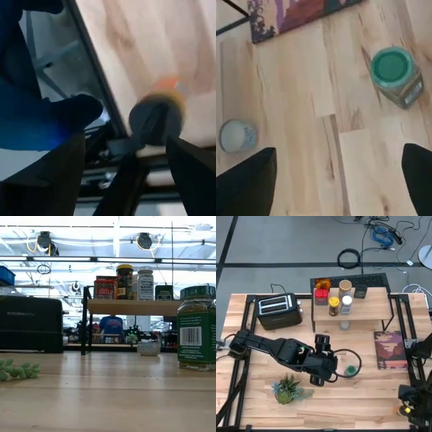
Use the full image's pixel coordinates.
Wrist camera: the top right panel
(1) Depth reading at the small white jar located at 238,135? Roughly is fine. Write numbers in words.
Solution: Forty-four centimetres
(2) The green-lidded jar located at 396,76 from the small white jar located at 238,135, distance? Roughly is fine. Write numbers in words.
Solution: Twenty-eight centimetres
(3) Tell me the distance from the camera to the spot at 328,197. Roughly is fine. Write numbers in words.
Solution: Thirty-nine centimetres
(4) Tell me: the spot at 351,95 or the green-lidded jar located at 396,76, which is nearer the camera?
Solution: The green-lidded jar located at 396,76
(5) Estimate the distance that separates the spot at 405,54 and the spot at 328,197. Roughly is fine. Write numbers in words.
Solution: Twenty-three centimetres
